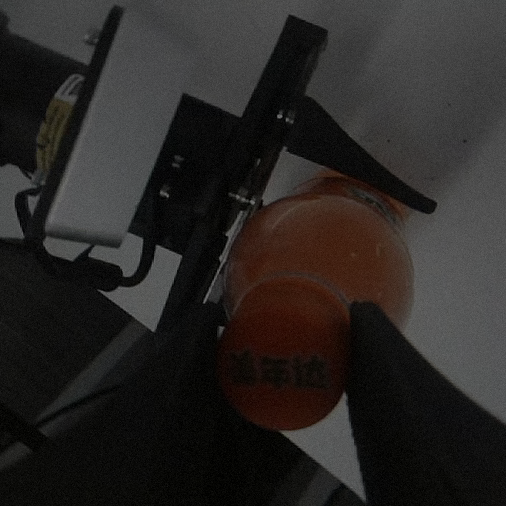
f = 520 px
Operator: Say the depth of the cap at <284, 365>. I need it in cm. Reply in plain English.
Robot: The cap at <284, 365> sits 10.4 centimetres from the camera.
